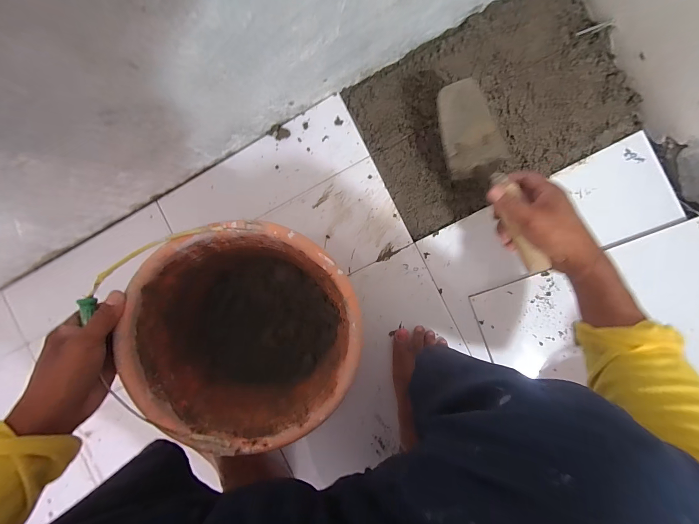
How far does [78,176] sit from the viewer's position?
1.406 ft

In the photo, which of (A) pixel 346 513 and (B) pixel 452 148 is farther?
(B) pixel 452 148

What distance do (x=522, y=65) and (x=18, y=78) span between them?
2.129ft

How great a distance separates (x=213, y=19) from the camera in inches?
12.14

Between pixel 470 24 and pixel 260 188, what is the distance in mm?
455

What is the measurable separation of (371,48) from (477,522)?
1.837 ft

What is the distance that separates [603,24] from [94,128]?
2.461ft

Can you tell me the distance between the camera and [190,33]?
30.9 centimetres

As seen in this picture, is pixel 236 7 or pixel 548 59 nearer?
pixel 236 7

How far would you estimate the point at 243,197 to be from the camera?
57.6 centimetres

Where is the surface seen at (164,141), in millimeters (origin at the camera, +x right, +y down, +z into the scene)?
(-268, -175, 445)

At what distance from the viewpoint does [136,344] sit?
0.370 metres

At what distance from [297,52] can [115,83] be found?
8.52 inches

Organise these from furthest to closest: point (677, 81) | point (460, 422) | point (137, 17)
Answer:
point (677, 81), point (137, 17), point (460, 422)

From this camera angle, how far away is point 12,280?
647mm

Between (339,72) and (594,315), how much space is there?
19.40 inches

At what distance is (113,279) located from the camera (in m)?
0.360

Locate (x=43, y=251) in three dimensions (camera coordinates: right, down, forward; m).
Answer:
(-0.583, -0.020, 0.586)

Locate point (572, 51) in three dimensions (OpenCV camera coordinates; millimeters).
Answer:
(363, -342, 501)

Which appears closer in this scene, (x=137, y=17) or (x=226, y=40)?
(x=137, y=17)

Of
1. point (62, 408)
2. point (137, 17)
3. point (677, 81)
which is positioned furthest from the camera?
point (677, 81)

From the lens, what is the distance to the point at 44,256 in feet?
1.980

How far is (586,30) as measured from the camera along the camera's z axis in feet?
1.629
